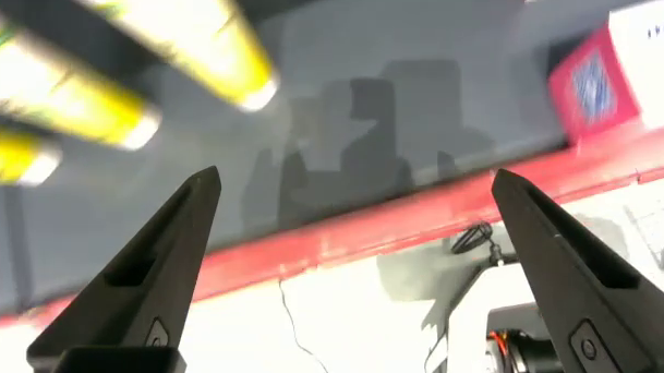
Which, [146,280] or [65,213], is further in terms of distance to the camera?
[65,213]

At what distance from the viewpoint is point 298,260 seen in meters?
0.24

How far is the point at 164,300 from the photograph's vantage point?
3.38 inches

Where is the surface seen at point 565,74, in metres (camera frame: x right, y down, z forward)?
(0.119, -0.057, 0.183)

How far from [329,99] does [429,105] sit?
0.201ft

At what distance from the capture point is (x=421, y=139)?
0.21 meters

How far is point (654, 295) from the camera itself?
76 mm

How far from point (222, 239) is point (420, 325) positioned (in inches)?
37.86

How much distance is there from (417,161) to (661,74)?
0.11 m

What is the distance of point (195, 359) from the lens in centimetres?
115.5

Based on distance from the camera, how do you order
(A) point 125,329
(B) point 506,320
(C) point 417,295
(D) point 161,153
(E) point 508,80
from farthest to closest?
(C) point 417,295
(B) point 506,320
(D) point 161,153
(E) point 508,80
(A) point 125,329

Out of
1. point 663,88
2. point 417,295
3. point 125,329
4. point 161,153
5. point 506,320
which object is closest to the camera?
point 125,329

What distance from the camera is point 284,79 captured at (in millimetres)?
239

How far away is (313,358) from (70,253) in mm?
988

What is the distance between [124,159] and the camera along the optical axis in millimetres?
254

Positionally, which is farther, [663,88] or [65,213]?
[65,213]

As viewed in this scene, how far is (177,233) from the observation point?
0.10 m

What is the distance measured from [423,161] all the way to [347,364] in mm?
1038

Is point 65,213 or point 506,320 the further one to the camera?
point 506,320

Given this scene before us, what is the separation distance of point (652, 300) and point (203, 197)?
11.7cm

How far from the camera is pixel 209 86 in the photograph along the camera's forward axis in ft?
0.82

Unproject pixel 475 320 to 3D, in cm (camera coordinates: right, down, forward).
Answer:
(34.5, 31.9, 84.8)

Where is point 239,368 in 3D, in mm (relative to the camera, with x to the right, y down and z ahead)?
(-294, 582, 1137)
